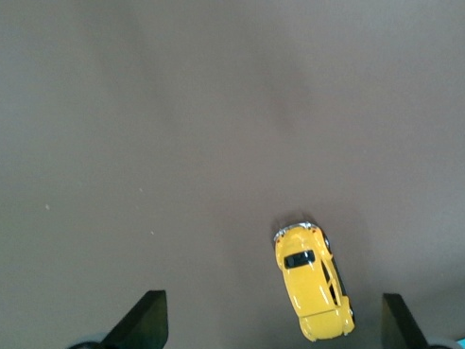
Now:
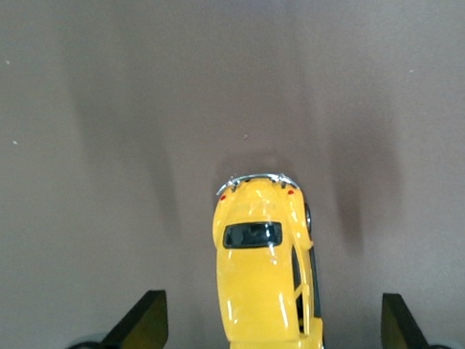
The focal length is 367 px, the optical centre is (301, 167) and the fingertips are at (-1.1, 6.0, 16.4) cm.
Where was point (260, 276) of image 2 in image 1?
[307, 280]
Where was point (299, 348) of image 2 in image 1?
[337, 314]
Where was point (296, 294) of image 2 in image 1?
[328, 285]
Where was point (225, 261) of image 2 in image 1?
[287, 275]
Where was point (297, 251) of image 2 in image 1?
[324, 262]
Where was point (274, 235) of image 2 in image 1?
[310, 257]
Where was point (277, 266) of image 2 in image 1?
[315, 272]
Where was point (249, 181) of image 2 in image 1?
[290, 229]
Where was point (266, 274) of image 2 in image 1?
[310, 278]
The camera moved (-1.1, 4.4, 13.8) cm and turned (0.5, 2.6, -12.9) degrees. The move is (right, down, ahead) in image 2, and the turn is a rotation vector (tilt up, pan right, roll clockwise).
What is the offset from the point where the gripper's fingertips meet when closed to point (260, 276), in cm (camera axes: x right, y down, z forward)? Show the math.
In image 1: (307, 280)
Lens distortion: small
Without the rotation = (307, 280) rotated by (-0.5, -2.6, 12.9) degrees = (265, 280)
Disparity in x = 265 - 260 = 5 px, too small to triangulate
Estimated depth ~ 15.7 cm
Right of the camera = (x - centre x) * depth / focal length = (260 - 301) * 15.7 / 367 = -1.8 cm
Down from the camera = (y - centre y) * depth / focal length = (276 - 167) * 15.7 / 367 = 4.7 cm
Offset = (right, down, depth) - fingertips = (-1.8, 4.7, 15.7) - (-1.1, 6.0, 16.4) = (-0.7, -1.3, -0.7) cm
If I closed now, would that point be between the fingertips? maybe
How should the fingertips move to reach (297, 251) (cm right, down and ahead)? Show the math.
In image 1: (324, 262)
Lens distortion: small
Without the rotation = (324, 262) rotated by (-0.5, -2.6, 12.9) degrees = (285, 266)
Disparity in y = 266 - 251 = 15 px
Pixels from centre = 266 - 167 = 99 px
Depth = (focal length * move down - pixels from centre * move ahead) / disparity = (367 * 4.4 - 99 * 13.8) / 15 = (1614.8 - 1366.2) / 15 = 248.6 / 15 = 16.6 cm
Right of the camera = (x - centre x) * depth / focal length = (297 - 301) * 16.6 / 367 = -0.2 cm
Down from the camera = (y - centre y) * depth / focal length = (251 - 167) * 16.6 / 367 = 3.8 cm
Offset = (right, down, depth) - fingertips = (-0.2, 3.8, 16.6) - (-1.1, 6.0, 16.4) = (0.9, -2.2, 0.2) cm
If I closed now, would that point be between the fingertips? no
